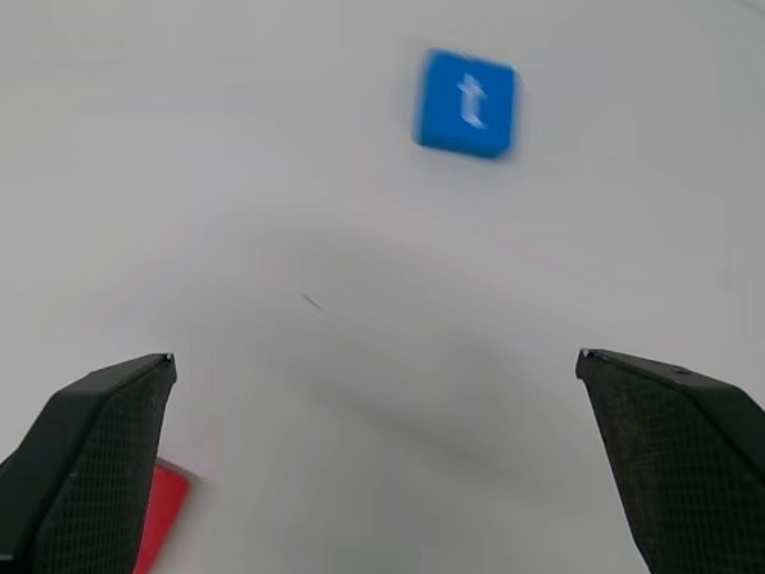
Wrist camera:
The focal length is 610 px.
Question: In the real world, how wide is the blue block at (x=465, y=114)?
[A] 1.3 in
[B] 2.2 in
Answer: [A] 1.3 in

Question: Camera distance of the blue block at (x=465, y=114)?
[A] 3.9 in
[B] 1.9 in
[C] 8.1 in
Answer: [C] 8.1 in

